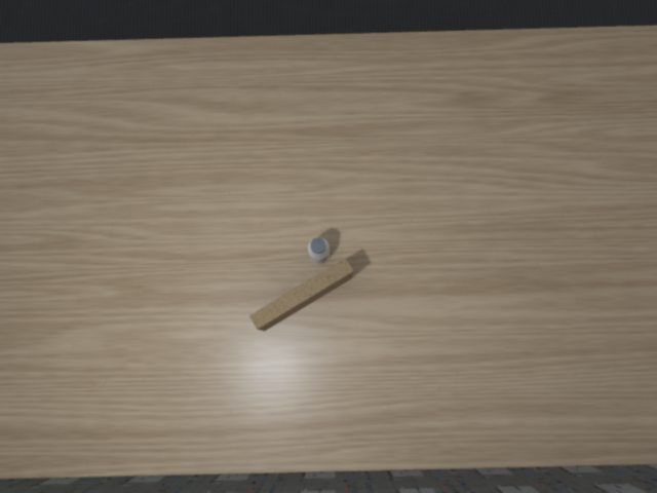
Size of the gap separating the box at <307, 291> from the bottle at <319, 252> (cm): 2.9
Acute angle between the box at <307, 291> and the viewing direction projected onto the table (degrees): 62
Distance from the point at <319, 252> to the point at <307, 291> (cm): 8.0
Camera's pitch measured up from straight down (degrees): 10
